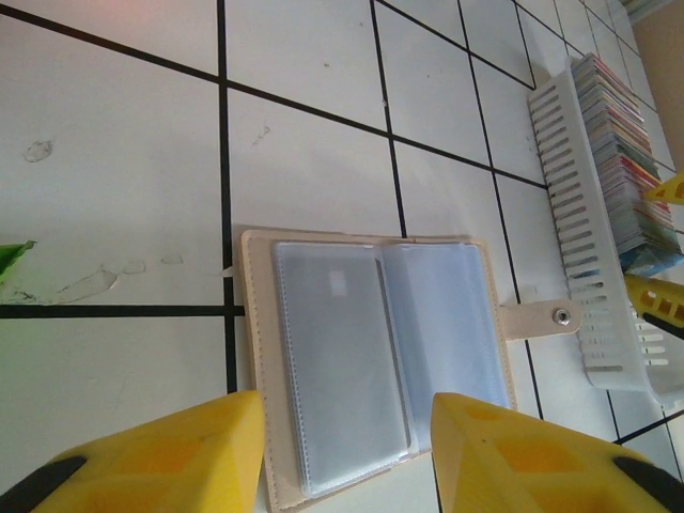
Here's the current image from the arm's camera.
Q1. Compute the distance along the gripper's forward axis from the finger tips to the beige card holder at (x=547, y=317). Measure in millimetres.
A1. Approximately 147 millimetres.

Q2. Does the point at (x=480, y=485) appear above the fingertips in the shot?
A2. No.

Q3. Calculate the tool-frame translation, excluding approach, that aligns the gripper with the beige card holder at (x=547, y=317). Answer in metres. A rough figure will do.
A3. Shift 0.12 metres right and 0.07 metres down.

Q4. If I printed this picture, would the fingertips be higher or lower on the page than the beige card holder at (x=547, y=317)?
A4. In the picture, the fingertips appear lower than the beige card holder at (x=547, y=317).

